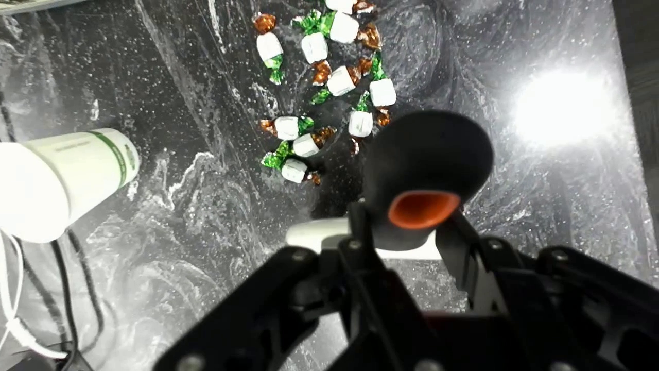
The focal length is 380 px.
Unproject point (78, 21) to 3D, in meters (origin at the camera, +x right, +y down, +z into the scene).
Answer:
(-0.248, -0.161, 0.370)

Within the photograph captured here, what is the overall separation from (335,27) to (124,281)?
0.412m

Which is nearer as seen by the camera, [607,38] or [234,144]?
[607,38]

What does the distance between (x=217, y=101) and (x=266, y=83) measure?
55mm

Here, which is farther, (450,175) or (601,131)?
(601,131)

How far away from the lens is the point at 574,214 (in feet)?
1.107

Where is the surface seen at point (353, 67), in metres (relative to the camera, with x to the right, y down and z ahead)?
(0.018, -0.102, 0.323)

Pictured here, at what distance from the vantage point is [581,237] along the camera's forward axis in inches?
13.54

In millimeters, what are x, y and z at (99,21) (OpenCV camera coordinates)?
(-225, -160, 365)

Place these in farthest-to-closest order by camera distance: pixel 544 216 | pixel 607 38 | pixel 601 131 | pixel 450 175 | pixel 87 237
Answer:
pixel 87 237, pixel 544 216, pixel 601 131, pixel 607 38, pixel 450 175

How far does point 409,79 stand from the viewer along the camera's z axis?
32.2cm

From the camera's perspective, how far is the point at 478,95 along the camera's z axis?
1.039ft

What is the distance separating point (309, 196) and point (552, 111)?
23.0cm

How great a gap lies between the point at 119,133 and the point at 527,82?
39.9cm

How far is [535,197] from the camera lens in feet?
1.111

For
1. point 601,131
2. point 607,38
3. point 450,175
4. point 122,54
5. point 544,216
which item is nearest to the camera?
point 450,175

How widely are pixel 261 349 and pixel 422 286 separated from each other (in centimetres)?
33.4

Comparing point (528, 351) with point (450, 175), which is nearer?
point (528, 351)

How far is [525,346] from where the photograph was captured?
2.96 inches

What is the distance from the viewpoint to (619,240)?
0.338m

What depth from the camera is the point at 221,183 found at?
15.88 inches

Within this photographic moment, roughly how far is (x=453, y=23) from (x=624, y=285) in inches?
9.93

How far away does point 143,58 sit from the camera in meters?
0.370
